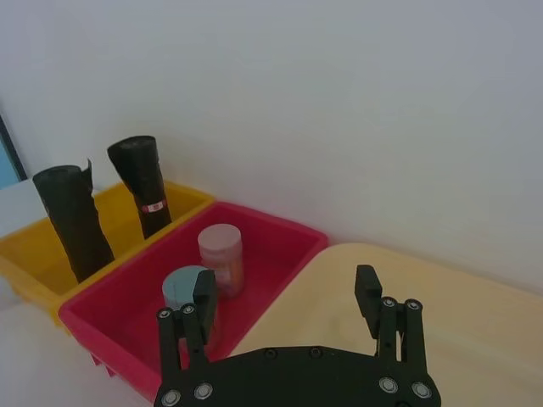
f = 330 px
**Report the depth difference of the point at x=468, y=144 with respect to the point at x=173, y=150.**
Around -212 millimetres.

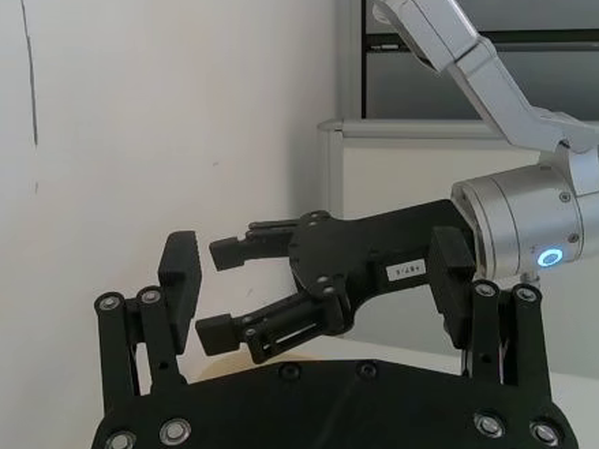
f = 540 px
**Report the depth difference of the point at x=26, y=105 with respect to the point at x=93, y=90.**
Around -52 millimetres.

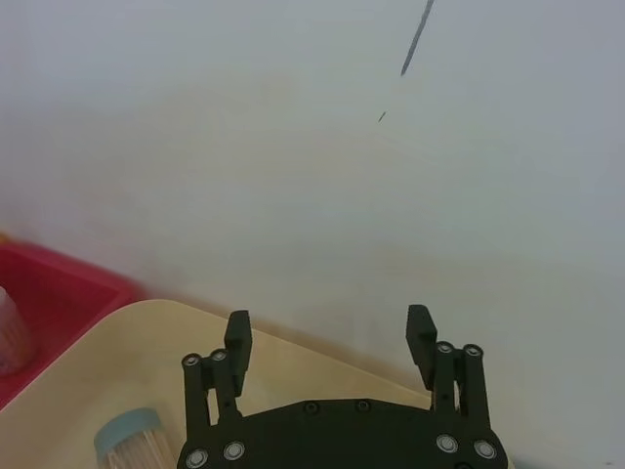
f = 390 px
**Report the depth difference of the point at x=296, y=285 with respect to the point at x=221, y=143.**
Around 55 millimetres.

